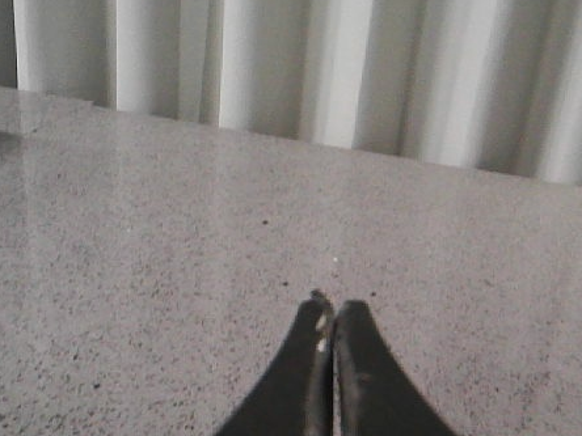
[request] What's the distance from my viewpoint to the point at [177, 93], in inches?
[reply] The depth is 29.0 in.
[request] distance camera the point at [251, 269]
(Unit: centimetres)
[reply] It's 45.3 cm away.
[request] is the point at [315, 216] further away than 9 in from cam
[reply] Yes.
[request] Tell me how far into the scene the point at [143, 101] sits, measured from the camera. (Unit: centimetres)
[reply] About 73.8 cm.
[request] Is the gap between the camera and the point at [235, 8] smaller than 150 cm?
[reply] Yes.
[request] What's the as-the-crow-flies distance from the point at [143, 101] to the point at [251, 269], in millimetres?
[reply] I get 359 mm.
